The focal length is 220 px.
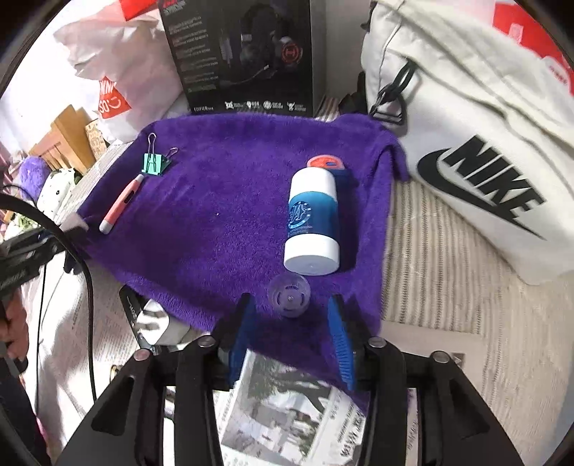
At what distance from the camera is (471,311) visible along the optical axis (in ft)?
0.438

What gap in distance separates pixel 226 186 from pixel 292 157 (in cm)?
7.4

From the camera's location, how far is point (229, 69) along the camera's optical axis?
0.221m

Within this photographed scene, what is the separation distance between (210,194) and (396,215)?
7.02 inches

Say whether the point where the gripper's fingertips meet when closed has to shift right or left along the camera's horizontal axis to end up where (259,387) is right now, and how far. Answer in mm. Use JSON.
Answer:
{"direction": "left", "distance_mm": 23}

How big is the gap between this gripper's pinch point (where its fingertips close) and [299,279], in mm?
26

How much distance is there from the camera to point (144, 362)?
5.9 cm

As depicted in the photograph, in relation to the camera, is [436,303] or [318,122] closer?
[436,303]

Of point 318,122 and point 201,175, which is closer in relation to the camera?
point 318,122

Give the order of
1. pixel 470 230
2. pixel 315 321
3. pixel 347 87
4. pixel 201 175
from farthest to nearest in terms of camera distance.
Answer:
pixel 347 87, pixel 201 175, pixel 470 230, pixel 315 321

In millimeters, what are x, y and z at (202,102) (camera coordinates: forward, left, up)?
(279, 143, 227)

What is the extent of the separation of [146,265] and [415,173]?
271 mm

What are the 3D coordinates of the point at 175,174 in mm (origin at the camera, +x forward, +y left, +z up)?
(228, 138, 83)

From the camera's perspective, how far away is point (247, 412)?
0.117 m

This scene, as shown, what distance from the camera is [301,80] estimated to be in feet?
0.723

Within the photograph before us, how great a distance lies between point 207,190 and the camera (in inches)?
8.19

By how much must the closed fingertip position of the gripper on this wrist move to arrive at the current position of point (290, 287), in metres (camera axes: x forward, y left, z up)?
(0.021, 0.002, 0.007)

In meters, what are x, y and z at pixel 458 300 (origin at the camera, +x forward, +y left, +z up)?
(0.140, -0.138, -0.047)

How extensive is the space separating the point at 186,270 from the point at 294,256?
0.096 meters

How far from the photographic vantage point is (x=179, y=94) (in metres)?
0.272

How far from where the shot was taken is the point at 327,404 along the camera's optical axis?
0.381ft

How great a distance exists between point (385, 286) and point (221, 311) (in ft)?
0.402

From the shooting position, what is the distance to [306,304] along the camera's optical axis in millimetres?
143

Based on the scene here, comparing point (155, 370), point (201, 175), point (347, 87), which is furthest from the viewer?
point (347, 87)

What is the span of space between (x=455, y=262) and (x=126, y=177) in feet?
1.295

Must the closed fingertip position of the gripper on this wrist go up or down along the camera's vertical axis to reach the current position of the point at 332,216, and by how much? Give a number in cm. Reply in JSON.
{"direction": "up", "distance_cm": 5.5}
